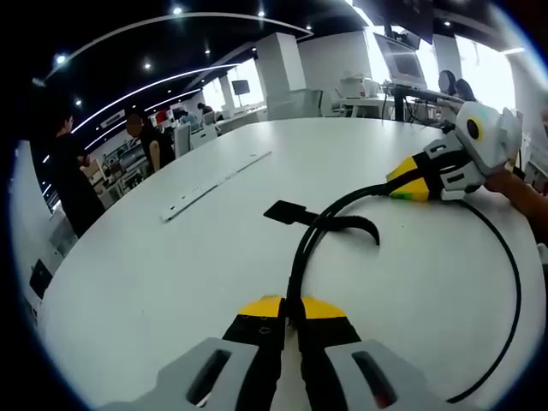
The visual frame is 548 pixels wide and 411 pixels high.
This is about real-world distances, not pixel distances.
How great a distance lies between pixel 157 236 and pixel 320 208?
0.258 meters

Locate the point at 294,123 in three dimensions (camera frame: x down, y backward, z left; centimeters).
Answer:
(-37.0, -70.0, -3.3)

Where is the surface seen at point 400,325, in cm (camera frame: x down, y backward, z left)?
(8.0, -8.9, -7.9)

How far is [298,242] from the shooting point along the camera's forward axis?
17.8cm

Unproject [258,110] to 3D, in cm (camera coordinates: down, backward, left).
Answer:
(-170.6, -267.9, 48.6)

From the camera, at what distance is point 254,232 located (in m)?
0.203

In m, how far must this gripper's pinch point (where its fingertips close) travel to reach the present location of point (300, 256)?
0.038

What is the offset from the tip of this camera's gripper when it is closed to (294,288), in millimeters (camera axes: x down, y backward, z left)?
(9, -6, -8)

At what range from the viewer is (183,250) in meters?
0.200

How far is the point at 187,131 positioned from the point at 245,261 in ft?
5.268

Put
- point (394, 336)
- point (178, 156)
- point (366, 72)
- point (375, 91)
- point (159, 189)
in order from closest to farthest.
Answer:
point (394, 336)
point (159, 189)
point (178, 156)
point (375, 91)
point (366, 72)

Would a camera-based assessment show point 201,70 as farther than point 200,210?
Yes

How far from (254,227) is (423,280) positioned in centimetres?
18.4

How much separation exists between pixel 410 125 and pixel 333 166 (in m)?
0.463

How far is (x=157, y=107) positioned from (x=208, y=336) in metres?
7.369

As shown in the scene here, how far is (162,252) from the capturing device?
0.205 metres

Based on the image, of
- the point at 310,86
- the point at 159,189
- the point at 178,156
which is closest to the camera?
the point at 159,189

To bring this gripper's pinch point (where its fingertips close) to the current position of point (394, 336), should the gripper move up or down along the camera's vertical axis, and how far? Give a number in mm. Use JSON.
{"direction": "down", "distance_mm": 35}

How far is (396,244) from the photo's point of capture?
14.6 centimetres

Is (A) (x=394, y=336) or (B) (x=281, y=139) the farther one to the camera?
(B) (x=281, y=139)

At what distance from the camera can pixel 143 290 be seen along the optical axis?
0.153 m

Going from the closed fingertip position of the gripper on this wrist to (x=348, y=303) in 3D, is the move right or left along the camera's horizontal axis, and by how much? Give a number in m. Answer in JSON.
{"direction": "right", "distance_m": 0.048}

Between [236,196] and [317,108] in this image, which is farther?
[317,108]

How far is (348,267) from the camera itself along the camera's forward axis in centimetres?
14.2

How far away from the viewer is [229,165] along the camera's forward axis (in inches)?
16.43

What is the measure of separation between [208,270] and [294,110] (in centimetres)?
190.8

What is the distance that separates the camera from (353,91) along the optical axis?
1.665 metres
